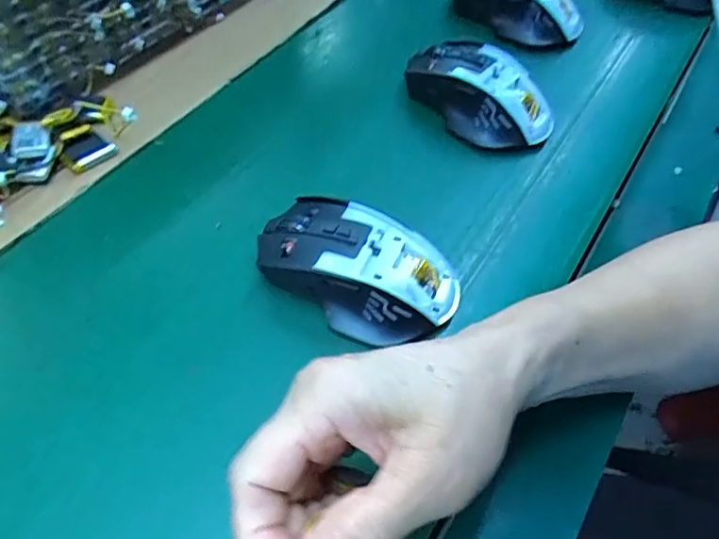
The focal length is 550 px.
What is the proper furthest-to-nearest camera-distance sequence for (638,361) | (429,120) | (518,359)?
(429,120)
(638,361)
(518,359)

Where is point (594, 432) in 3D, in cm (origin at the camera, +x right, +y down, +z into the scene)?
(11.2, 7.8, 26.2)

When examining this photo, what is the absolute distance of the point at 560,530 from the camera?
0.245 m

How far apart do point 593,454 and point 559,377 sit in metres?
0.062

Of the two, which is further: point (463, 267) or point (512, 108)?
point (512, 108)

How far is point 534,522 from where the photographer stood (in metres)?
0.247

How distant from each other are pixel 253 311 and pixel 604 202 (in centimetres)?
24.5

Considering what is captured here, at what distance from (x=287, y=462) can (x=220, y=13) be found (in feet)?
1.327

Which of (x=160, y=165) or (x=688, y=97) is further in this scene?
(x=688, y=97)

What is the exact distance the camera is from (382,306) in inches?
11.42

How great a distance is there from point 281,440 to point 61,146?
27.7cm

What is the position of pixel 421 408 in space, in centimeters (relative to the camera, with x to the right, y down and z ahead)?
(2.0, 4.6, 18.2)

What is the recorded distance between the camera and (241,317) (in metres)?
0.311

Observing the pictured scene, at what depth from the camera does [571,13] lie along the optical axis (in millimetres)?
460

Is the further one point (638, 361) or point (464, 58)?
point (464, 58)

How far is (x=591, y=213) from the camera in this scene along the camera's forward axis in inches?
14.55

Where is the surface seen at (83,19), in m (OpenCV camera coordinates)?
(-0.184, -0.167, 0.367)

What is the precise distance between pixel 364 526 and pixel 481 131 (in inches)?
11.67

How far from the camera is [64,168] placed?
1.175ft

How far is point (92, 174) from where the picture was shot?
35.8 centimetres

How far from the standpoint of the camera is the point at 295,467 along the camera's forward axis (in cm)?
18.1

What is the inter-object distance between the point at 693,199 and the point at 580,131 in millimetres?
92

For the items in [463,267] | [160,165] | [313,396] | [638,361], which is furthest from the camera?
[160,165]
